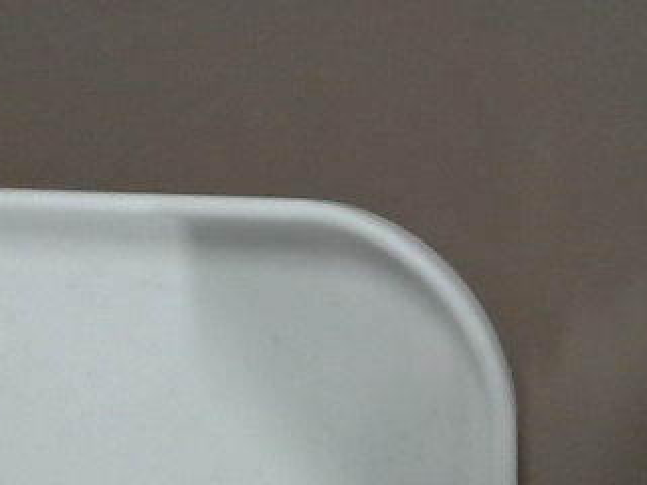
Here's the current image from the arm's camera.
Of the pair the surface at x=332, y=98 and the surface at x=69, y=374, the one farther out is the surface at x=332, y=98.
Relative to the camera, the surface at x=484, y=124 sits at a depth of 22 centimeters.
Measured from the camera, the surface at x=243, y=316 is 18 centimeters away.
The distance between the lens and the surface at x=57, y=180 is 29 centimeters.
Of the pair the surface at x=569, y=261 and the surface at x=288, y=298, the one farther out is the surface at x=569, y=261.
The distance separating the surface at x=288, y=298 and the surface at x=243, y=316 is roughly 1 centimeter.
